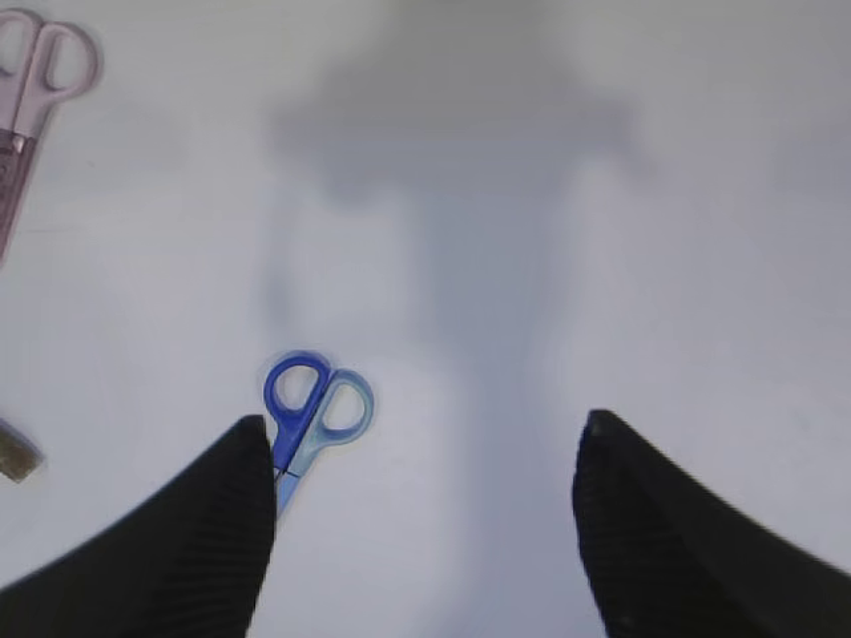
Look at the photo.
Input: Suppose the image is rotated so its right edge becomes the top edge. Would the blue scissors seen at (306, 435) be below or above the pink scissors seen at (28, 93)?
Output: Above.
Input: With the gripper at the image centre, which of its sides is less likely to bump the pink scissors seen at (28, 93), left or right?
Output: Right.
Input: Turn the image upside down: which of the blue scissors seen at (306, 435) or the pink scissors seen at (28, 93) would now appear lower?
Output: The pink scissors.
